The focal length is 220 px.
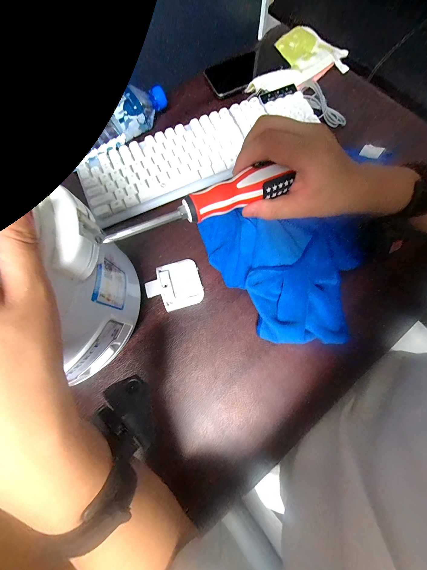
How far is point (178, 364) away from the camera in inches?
12.46

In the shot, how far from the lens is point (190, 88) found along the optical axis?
434 mm

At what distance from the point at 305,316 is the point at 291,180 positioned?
0.182 meters

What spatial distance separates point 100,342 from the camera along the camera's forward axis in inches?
8.94

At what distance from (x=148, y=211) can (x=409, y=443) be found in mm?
417

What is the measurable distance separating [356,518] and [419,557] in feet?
0.157

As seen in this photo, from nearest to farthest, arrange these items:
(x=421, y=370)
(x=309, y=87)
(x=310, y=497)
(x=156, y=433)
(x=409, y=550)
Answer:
1. (x=409, y=550)
2. (x=310, y=497)
3. (x=421, y=370)
4. (x=156, y=433)
5. (x=309, y=87)

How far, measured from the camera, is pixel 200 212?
0.620ft

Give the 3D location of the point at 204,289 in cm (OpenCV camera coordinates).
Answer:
(-1.4, 0.8, 33.9)

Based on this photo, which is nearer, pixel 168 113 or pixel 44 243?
pixel 44 243

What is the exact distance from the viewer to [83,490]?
0.127 metres

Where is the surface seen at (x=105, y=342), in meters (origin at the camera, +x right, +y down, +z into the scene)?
(-0.113, 0.059, 0.234)

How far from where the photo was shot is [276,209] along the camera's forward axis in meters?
0.198

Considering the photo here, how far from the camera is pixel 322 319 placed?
30.9 cm

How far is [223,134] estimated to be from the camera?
1.278 feet

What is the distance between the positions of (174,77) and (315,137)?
0.399 metres

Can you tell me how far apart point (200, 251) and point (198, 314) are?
0.337 ft

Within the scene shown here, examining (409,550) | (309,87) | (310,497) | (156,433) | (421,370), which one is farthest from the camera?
(309,87)

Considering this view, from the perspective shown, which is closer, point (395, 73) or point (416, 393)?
point (416, 393)

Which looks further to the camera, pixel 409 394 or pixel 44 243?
pixel 409 394

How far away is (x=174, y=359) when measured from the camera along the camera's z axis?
31.9cm

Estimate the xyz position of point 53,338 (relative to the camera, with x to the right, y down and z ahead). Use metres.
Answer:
(-0.088, 0.029, 0.122)

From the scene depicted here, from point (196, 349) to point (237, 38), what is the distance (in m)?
0.660
